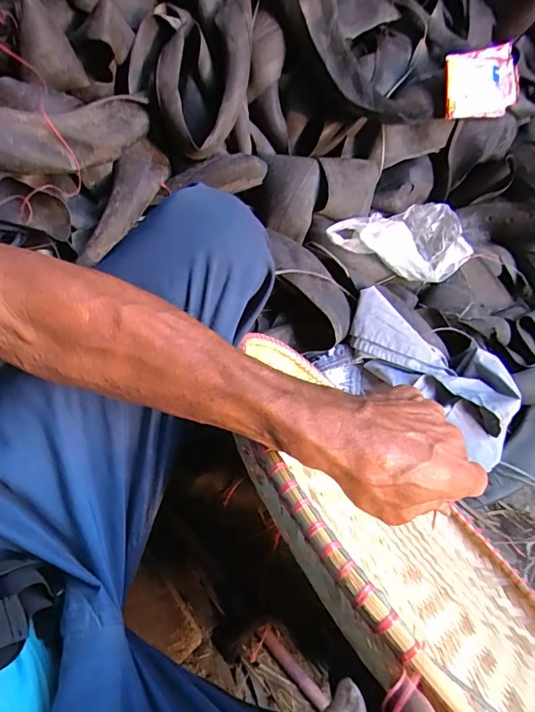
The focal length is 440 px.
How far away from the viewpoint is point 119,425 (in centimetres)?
32.9

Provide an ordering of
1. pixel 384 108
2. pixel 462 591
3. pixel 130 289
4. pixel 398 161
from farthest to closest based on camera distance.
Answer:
pixel 398 161 → pixel 384 108 → pixel 462 591 → pixel 130 289

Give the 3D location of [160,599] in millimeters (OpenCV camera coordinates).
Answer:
(-139, 315, 535)

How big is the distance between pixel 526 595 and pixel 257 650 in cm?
38.1

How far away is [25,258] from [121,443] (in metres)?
0.150

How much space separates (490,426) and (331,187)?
45.8 cm

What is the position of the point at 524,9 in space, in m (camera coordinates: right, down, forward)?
(0.434, -0.590, 0.835)

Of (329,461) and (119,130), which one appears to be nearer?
(329,461)

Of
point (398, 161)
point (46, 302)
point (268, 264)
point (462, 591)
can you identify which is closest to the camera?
point (46, 302)

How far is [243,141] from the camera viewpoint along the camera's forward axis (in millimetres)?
807

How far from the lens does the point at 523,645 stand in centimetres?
55.1

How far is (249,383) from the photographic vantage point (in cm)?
27.6

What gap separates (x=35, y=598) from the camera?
298 millimetres

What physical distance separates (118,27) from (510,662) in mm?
1013

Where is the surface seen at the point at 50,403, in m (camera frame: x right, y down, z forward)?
(-0.160, 0.035, 0.306)

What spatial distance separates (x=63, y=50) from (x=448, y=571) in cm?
93.5

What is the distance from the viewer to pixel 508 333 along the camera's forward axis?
0.817 m

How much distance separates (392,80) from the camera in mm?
851

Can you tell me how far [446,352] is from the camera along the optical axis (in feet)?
2.538

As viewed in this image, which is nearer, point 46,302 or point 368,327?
point 46,302

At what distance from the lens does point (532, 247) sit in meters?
0.846

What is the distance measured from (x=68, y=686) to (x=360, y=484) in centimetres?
23.9
